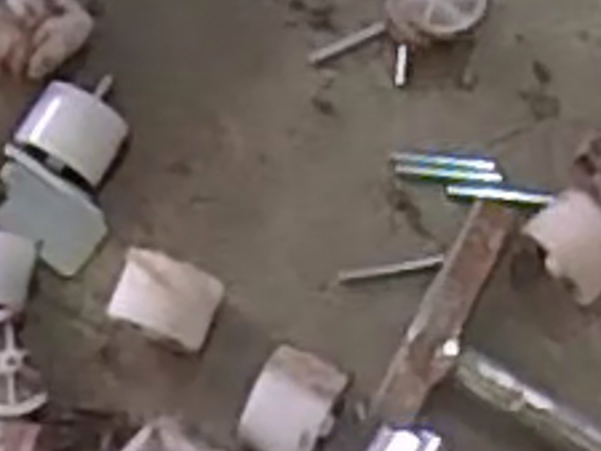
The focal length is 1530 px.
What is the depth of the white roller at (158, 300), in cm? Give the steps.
Edge pixels: (116, 279), (214, 319)
True size: about 3.6 cm
Size in the image = sqrt((214 - 116)^2 + (319 - 279)^2) = 106 px
Distance from the camera = focal length * true size / size in the image = 1530 * 3.6 / 106 = 52.0 cm
